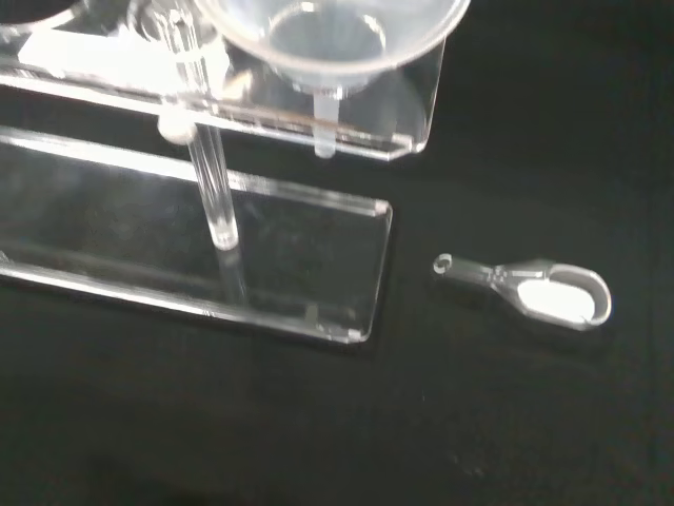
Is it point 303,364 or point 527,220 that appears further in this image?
point 527,220

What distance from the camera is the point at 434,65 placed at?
230 mm

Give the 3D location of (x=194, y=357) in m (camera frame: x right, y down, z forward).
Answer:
(-0.083, 0.059, 0.367)

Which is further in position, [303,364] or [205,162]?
[303,364]

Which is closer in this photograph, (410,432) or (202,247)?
(410,432)

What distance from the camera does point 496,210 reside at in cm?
42.4

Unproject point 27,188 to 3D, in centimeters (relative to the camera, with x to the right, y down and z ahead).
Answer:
(-19.6, -4.1, 40.8)

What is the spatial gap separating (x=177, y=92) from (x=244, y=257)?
178 mm

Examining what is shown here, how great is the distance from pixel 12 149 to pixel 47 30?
21.4 cm

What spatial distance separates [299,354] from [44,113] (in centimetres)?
24.1

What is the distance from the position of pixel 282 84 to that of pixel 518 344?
0.231 meters

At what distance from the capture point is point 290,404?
1.179ft

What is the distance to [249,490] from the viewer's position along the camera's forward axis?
1.111 feet

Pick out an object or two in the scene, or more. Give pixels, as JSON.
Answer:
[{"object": "small clear clip", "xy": [539, 296]}]

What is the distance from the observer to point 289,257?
15.66 inches

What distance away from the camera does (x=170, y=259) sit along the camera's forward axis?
39.2 cm

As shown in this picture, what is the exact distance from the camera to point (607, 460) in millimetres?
358

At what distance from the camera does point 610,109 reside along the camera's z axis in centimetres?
46.8
